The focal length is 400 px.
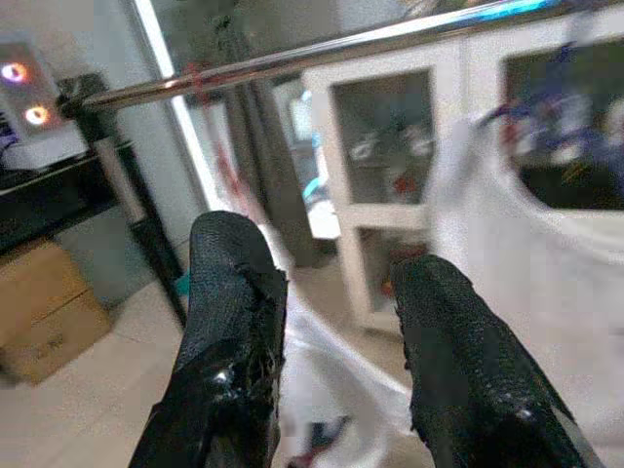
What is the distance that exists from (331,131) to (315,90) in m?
0.102

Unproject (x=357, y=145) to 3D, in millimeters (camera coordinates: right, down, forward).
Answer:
(115, -212, 991)

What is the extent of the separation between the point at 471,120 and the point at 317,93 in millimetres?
612

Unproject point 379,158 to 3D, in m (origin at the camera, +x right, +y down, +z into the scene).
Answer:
(0.177, -0.185, 1.018)

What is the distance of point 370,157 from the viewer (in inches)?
39.92

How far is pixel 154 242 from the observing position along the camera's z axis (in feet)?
1.843

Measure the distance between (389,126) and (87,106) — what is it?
0.732 metres

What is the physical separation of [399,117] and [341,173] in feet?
0.662

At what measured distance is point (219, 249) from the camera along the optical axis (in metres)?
0.083

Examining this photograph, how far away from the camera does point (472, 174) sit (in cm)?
39.6

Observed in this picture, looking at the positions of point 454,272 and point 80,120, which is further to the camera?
point 80,120

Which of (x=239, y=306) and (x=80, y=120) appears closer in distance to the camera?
(x=239, y=306)

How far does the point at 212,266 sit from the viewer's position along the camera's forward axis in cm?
7.8

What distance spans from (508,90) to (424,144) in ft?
0.778

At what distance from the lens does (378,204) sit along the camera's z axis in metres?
1.003

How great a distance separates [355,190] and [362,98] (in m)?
0.228

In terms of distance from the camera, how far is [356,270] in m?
1.142

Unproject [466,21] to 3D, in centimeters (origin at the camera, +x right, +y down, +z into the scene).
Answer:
(10.0, -13.4, 25.1)

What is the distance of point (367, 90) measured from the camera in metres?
0.901

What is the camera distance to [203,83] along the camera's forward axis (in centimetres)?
37.0
